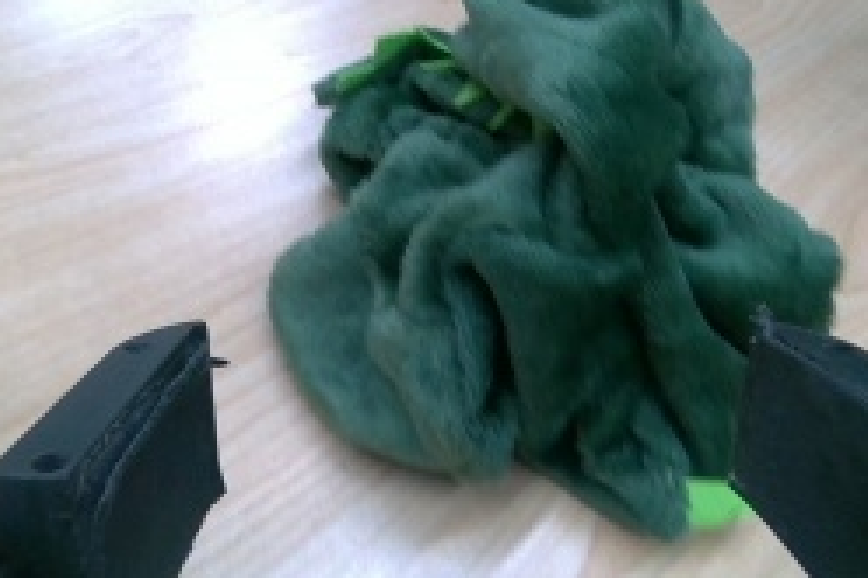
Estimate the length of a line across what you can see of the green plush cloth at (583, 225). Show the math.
True size ≈ 15.5 cm
Opposite edges: (323, 152), (832, 295)
Size in pixels = √((832 - 323)² + (295 - 152)²) = 529 px
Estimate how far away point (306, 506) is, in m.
0.194
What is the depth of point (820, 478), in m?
0.083
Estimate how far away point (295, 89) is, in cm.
30.4
